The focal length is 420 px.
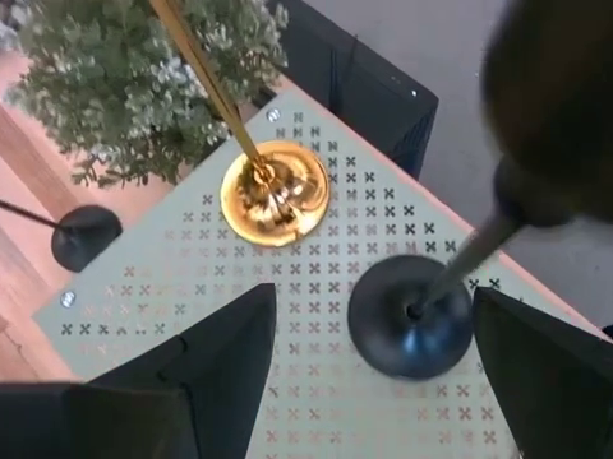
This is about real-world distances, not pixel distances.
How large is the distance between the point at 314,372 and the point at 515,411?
15.2cm

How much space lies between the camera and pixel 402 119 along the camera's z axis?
77.0 centimetres

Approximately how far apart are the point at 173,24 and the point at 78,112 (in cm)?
18.1

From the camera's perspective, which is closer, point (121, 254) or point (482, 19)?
point (121, 254)

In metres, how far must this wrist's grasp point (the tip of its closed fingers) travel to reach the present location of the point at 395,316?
0.106

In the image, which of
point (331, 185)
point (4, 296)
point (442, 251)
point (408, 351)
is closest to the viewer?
point (408, 351)

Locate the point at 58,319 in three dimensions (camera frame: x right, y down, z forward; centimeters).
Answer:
(-14.5, 5.3, 25.4)

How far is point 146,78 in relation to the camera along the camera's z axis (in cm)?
25.7

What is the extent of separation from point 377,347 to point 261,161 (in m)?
0.113

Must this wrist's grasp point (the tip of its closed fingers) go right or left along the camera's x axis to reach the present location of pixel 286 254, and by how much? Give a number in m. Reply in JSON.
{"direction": "left", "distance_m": 0.029}

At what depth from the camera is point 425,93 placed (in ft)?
2.521

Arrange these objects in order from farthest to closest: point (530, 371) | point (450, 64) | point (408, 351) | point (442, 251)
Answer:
1. point (450, 64)
2. point (442, 251)
3. point (408, 351)
4. point (530, 371)

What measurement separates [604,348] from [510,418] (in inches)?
1.09

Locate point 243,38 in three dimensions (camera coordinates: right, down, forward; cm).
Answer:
(-4.2, -13.0, 28.6)

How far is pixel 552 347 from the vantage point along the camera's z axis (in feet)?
0.231

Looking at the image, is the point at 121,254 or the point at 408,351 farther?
the point at 121,254

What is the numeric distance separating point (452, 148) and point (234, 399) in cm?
124.7

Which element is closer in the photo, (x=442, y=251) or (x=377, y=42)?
(x=442, y=251)

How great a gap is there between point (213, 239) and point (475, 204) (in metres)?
1.043

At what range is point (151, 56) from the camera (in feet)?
0.820

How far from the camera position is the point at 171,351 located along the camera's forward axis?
70mm

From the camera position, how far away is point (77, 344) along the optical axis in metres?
0.247

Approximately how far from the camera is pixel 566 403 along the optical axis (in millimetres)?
67

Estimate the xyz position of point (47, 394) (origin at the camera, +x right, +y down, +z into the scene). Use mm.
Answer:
(-22, 14, 37)

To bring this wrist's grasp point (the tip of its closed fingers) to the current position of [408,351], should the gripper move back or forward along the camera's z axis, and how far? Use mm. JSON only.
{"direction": "forward", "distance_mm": 99}

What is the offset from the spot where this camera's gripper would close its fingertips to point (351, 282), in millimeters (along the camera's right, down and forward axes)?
(8, 11, 127)

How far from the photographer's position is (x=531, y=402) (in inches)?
3.03
